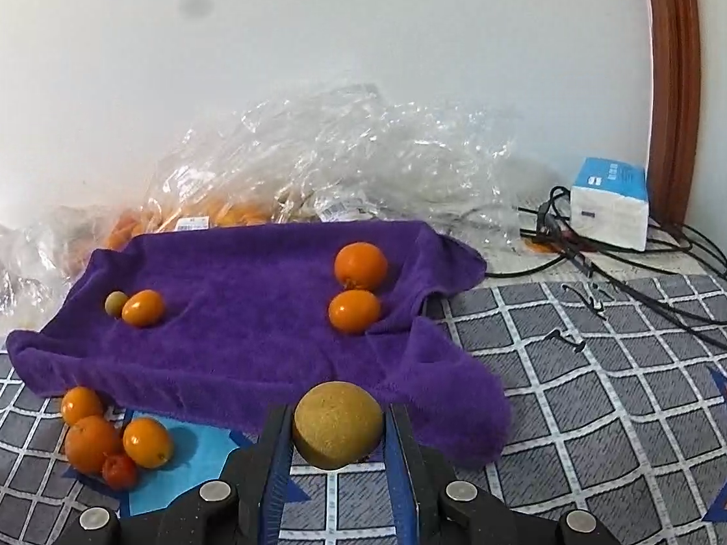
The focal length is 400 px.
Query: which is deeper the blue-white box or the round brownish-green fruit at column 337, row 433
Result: the blue-white box
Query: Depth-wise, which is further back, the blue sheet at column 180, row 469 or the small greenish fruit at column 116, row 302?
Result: the small greenish fruit
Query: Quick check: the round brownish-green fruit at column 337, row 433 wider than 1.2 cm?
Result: yes
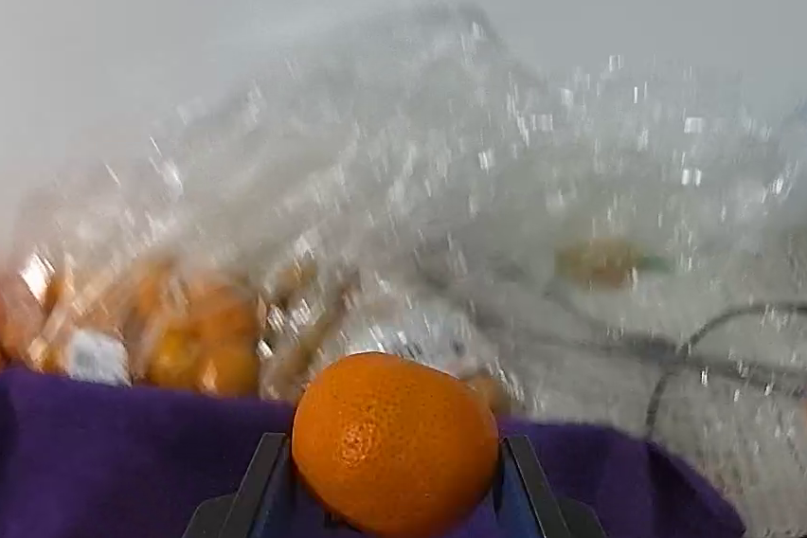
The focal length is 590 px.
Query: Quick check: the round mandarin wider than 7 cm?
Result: no
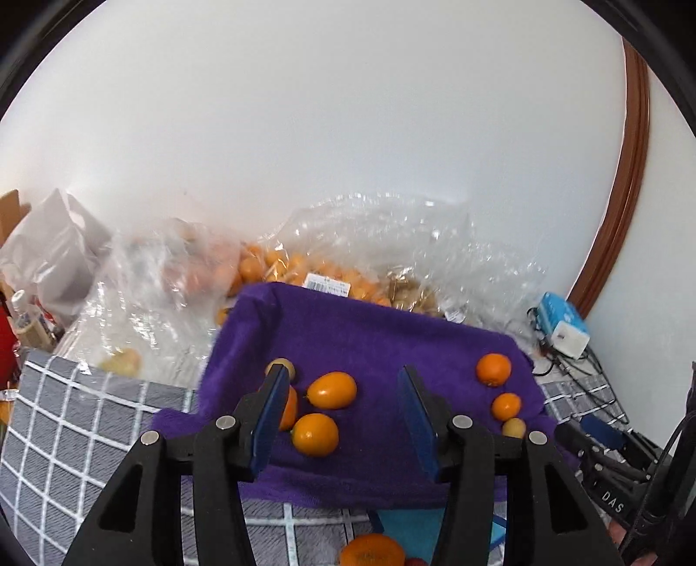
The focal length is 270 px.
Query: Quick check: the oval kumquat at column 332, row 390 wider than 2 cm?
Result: yes
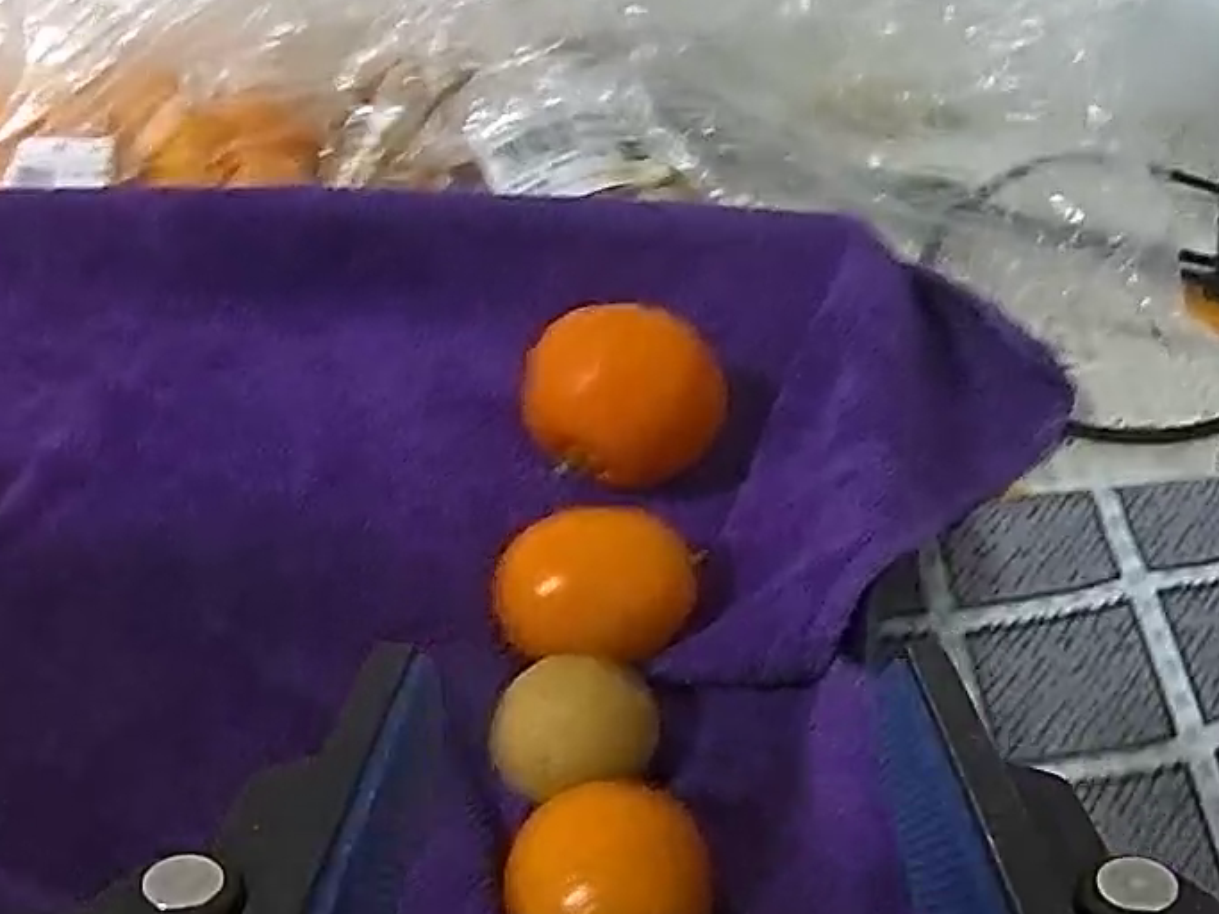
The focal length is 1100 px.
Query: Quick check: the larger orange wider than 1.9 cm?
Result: yes
